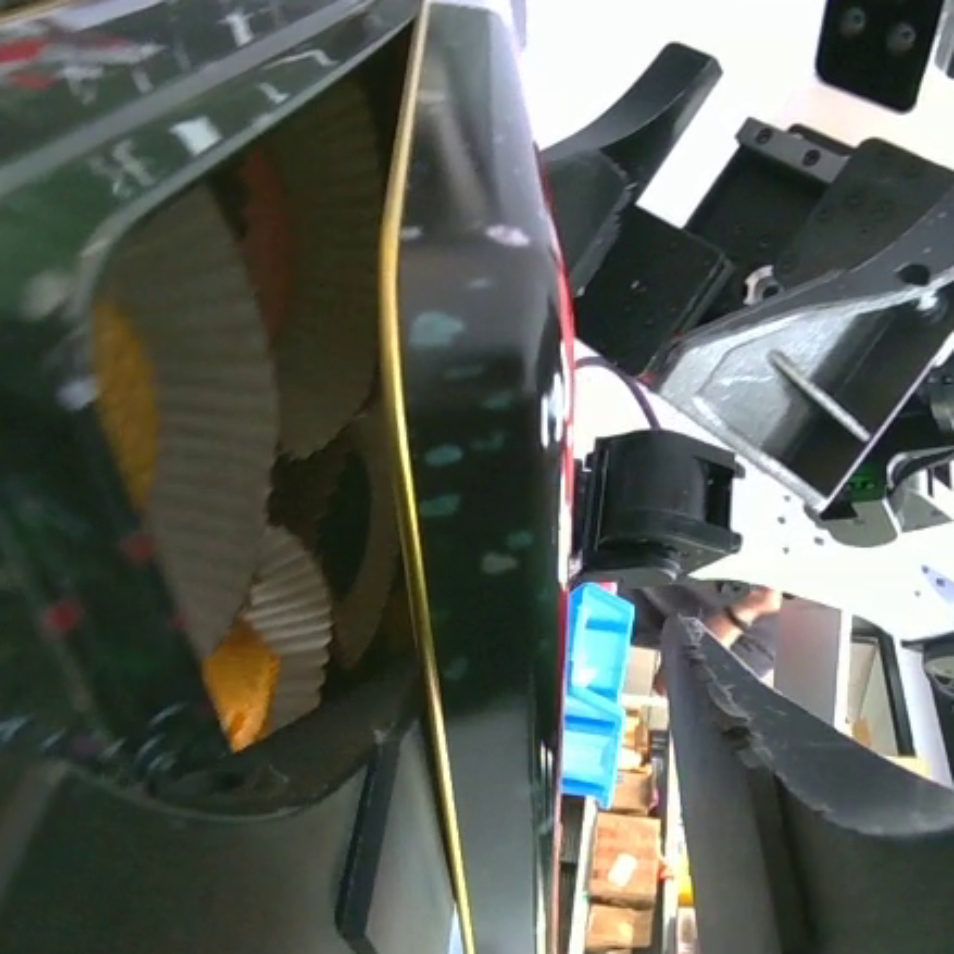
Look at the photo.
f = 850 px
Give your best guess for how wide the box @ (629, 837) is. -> About 0.28 metres
